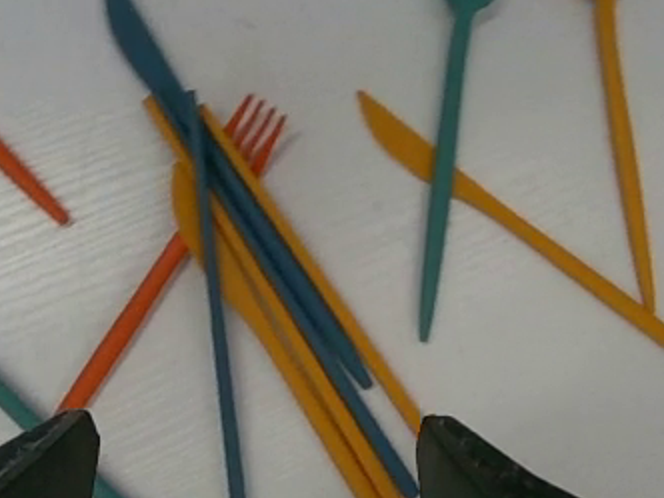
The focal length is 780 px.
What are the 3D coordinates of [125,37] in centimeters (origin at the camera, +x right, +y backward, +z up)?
(-8.0, -30.7, 8.1)

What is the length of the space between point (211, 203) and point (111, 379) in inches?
3.05

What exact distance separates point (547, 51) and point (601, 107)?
32 mm

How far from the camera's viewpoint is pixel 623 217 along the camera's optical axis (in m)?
0.333

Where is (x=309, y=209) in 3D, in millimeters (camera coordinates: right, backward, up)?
(-9, -313, 15)

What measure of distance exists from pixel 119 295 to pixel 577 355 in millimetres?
186

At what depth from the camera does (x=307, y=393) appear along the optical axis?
0.298 m

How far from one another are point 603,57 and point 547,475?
0.567ft

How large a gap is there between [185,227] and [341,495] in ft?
0.396

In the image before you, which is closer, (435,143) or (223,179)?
(223,179)

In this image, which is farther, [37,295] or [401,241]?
[401,241]

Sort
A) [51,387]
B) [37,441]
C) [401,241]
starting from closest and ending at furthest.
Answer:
[37,441] → [51,387] → [401,241]

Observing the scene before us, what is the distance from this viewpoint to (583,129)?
33.5cm

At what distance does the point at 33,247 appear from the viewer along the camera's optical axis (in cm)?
29.5

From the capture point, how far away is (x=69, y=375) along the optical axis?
0.291 metres

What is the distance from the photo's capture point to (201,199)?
11.52 inches

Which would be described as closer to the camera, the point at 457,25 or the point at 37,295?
the point at 37,295

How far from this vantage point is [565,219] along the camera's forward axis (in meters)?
0.329

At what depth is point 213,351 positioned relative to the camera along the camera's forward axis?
30.0 cm

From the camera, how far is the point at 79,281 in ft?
0.971

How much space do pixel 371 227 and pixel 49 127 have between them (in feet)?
0.430

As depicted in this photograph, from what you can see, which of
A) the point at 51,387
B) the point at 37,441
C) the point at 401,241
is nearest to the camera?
the point at 37,441

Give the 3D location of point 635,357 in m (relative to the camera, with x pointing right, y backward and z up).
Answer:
(0.125, -0.326, -0.045)
